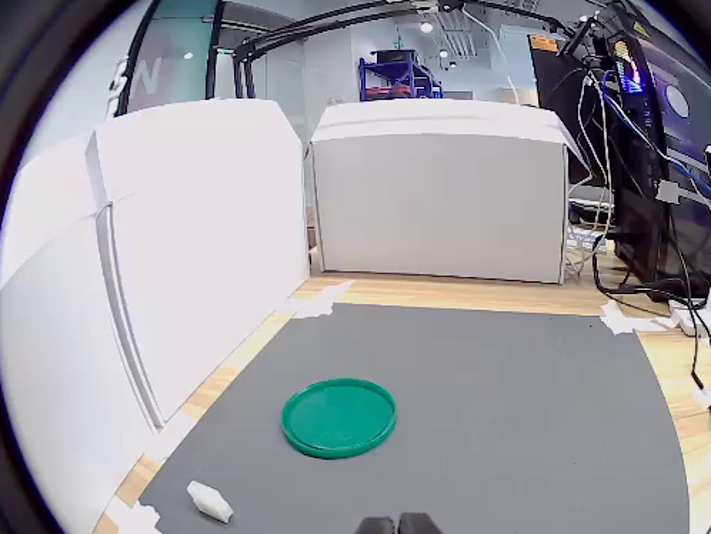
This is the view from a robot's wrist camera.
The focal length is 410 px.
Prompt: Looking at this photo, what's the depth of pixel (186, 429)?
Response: 27.5 cm

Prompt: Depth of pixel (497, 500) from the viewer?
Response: 18.5 cm

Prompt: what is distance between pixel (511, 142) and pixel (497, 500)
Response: 38.8 cm

